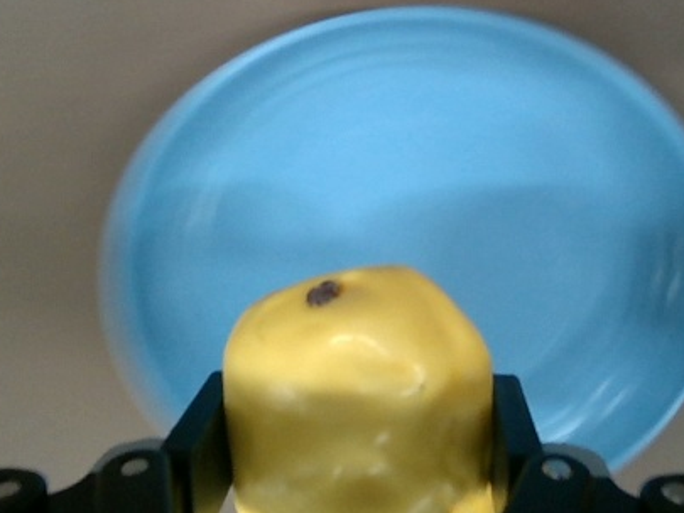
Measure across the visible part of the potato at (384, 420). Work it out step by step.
True size ≈ 5.5 cm
Endpoints: (228, 429), (491, 414)
Size in the image = √((491 - 228)² + (429 - 414)²) = 263 px
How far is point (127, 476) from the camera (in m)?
0.11
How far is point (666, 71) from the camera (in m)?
0.21
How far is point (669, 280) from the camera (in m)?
0.22
